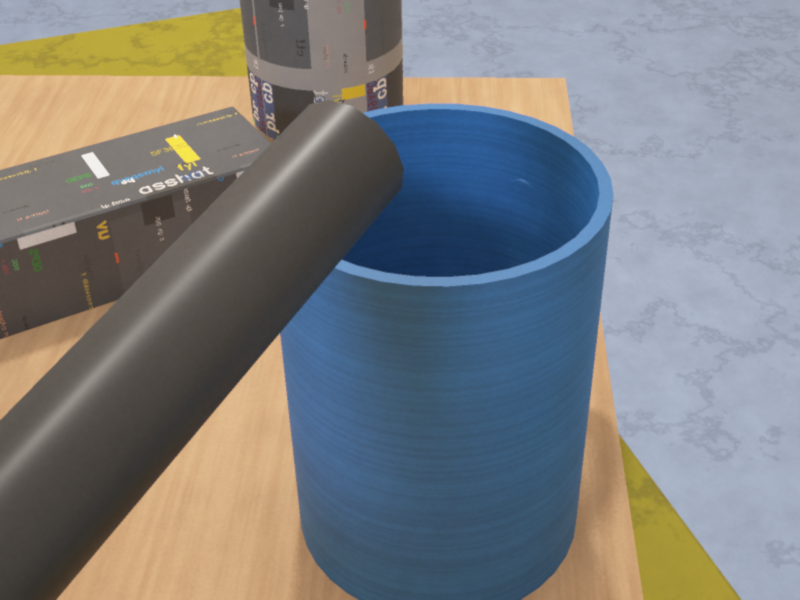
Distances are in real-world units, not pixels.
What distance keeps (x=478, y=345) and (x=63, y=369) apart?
0.094 m

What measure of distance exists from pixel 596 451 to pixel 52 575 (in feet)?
0.682

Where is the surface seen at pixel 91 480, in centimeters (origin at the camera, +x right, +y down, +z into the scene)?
(-4.0, 2.4, 14.4)

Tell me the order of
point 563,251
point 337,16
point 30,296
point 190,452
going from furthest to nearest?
point 337,16
point 30,296
point 190,452
point 563,251

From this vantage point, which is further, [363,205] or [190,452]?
[190,452]

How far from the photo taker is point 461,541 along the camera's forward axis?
10.20 inches

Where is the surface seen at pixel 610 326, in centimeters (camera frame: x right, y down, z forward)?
(29.8, 3.8, 156.5)

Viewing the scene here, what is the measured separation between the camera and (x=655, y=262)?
5.534ft

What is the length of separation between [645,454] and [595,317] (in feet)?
3.811

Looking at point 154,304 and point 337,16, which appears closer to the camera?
point 154,304

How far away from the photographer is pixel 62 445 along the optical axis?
0.144 meters

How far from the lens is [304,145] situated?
180mm

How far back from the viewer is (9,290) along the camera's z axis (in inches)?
14.18

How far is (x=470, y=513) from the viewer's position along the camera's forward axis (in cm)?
25.4

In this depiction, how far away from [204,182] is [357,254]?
0.351 ft

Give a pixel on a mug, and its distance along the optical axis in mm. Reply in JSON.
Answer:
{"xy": [454, 366], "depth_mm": 226}

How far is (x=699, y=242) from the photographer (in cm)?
172.7

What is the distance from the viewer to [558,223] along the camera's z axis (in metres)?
0.272
